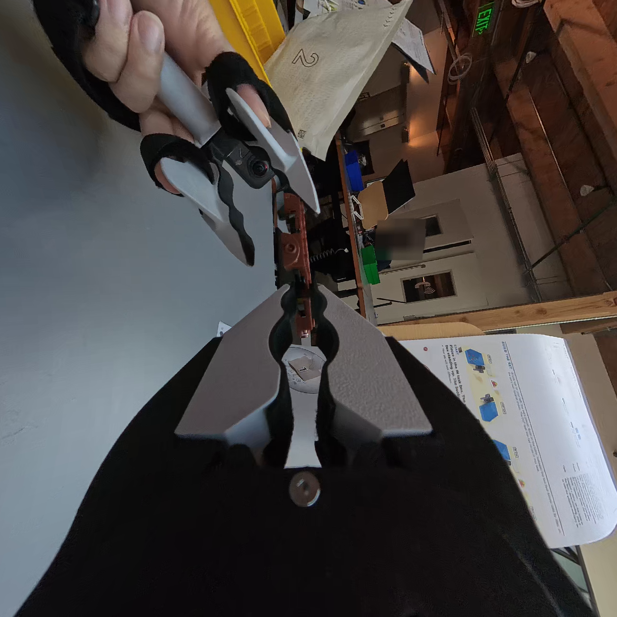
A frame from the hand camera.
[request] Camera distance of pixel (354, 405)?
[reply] 7 cm
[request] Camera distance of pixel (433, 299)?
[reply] 442 cm
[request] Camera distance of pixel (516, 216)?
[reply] 422 cm
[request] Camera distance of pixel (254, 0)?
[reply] 39 cm
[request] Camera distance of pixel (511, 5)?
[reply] 383 cm
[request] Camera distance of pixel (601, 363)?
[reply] 308 cm
